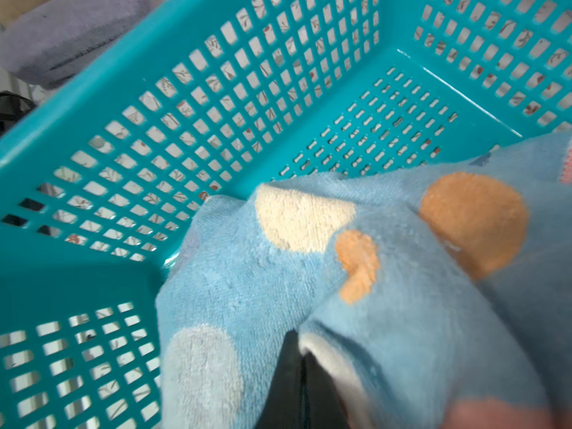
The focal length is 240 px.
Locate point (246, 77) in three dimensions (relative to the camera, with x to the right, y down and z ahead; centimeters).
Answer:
(-2.3, -7.8, 14.6)

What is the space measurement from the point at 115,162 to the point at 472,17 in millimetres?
238

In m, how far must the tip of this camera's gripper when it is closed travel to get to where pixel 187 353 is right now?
0.054

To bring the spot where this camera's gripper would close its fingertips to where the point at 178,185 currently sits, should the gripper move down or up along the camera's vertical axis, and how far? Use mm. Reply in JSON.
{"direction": "up", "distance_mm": 68}

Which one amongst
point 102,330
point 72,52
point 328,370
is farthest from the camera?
point 72,52

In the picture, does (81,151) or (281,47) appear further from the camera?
(281,47)

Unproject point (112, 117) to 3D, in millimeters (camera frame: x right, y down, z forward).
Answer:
(-84, -44, 122)

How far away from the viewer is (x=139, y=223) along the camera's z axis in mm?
167

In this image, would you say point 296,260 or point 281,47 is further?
point 281,47

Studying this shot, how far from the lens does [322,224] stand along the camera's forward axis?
113 millimetres

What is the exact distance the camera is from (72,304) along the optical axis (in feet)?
0.502

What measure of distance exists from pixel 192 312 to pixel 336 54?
0.187 meters

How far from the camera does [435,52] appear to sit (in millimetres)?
178

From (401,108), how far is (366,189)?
112 millimetres

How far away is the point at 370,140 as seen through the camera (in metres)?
0.188

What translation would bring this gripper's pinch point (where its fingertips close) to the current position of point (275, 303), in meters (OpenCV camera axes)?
(-0.012, -0.012, 0.012)

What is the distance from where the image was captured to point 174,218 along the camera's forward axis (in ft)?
0.594

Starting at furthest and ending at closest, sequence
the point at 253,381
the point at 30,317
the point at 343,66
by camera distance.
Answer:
the point at 343,66
the point at 30,317
the point at 253,381

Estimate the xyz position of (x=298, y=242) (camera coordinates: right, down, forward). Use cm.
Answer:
(0.6, 1.2, 11.6)

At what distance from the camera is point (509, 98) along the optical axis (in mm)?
156

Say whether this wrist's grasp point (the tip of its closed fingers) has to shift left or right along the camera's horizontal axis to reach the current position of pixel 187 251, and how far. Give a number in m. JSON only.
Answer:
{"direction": "left", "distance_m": 0.067}

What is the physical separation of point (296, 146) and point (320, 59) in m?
0.060

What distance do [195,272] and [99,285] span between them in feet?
0.286

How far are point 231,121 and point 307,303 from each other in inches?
4.61

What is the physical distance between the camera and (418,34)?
0.183m

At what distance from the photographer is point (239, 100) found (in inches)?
6.04

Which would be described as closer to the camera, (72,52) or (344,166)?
(344,166)
